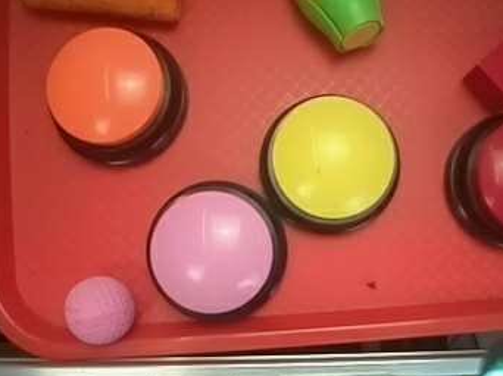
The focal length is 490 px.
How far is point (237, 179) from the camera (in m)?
0.309
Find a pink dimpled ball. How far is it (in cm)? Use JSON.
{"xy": [100, 312], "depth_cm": 27.8}
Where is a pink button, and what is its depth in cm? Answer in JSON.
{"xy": [212, 248], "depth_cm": 27.4}
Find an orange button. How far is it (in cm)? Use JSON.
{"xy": [109, 87], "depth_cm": 27.5}
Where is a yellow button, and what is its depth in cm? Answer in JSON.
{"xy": [331, 159], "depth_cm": 27.4}
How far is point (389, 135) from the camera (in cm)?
28.2
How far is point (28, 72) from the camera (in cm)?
31.0
